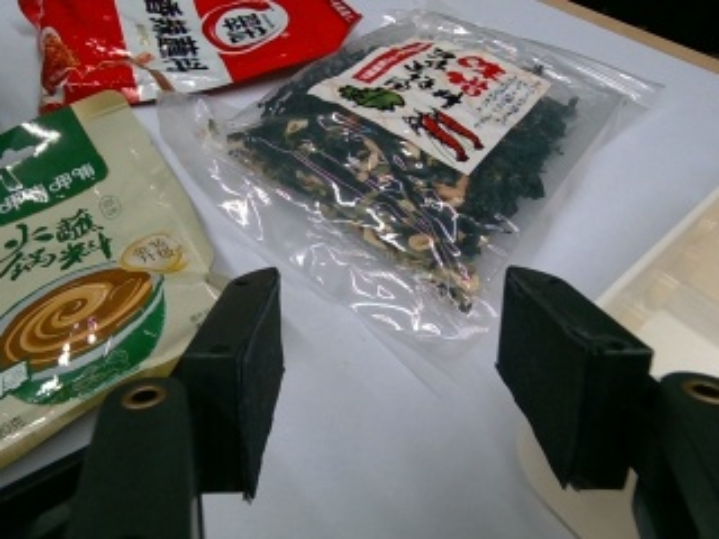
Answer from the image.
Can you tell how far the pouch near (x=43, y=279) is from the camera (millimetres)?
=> 197 mm
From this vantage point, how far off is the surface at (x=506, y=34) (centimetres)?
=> 35.2 cm
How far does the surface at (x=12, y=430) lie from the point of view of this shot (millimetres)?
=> 157 mm
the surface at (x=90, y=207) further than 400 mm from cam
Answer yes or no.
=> no
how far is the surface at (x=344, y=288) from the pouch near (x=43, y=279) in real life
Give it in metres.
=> 0.125 m
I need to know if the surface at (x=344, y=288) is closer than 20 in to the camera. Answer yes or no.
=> yes
